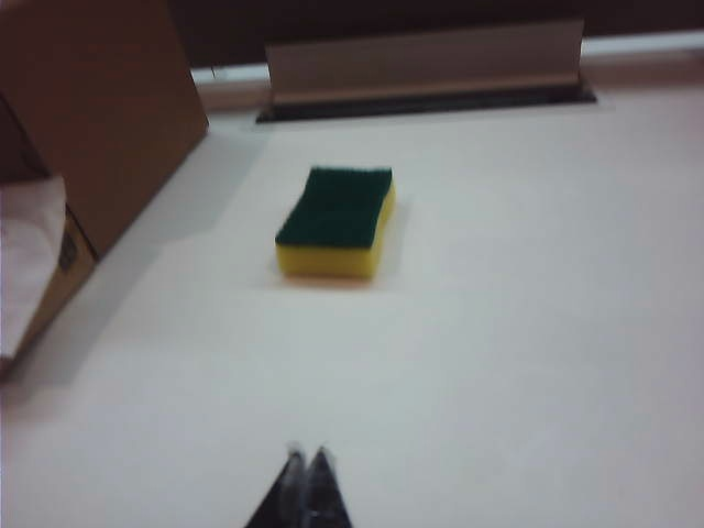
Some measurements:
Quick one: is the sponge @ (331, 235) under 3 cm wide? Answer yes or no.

no

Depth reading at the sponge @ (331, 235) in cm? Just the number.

34.5

